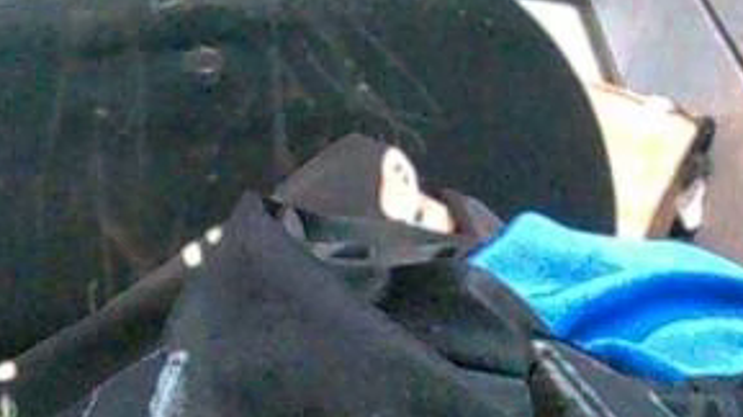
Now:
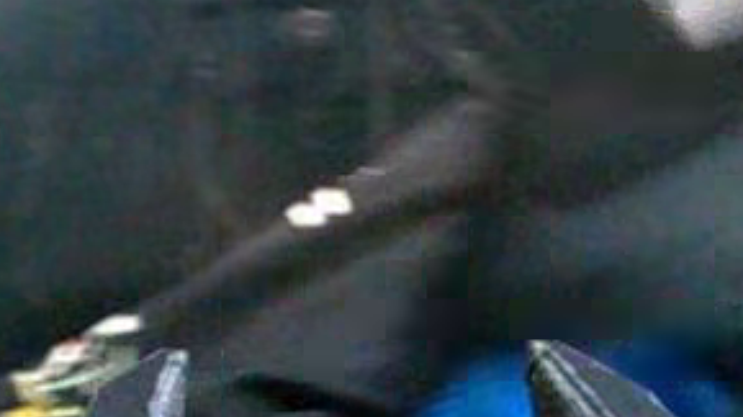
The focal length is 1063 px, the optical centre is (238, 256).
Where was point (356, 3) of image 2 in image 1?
[252, 40]
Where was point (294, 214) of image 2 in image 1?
[188, 253]
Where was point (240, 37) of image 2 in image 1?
[138, 75]
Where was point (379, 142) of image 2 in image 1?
[279, 176]
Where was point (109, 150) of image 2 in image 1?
[7, 190]
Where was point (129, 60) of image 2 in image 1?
[26, 100]
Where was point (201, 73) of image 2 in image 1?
[100, 111]
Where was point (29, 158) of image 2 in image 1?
out of view
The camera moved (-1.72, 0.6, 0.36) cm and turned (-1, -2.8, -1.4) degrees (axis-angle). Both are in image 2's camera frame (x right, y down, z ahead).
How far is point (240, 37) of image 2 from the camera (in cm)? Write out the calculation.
In image 1: (138, 75)
Lens distortion: small
With the camera's turn undone = (138, 75) rotated by (1, 2.8, 1.4) degrees = (195, 55)
Parallax in x = 195 - 240 = -45 px
Pixels from centre = 195 - 238 = -43 px
Depth = (focal length * move right - pixels from centre * move ahead) / parallax = (1063 * (-1.72) - (-43) * 0.36) / (-45) = (-1828.36 - (-15.48)) / (-45) = -1812.88 / (-45) = 40.3 cm
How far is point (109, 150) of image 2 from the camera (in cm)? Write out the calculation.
In image 1: (7, 190)
Lens distortion: small
With the camera's turn undone = (7, 190) rotated by (1, 2.8, 1.4) degrees = (62, 167)
Parallax in x = 62 - 109 = -47 px
Pixels from centre = 62 - 238 = -176 px
Depth = (focal length * move right - pixels from centre * move ahead) / parallax = (1063 * (-1.72) - (-176) * 0.36) / (-47) = (-1828.36 - (-63.36)) / (-47) = -1765 / (-47) = 37.6 cm
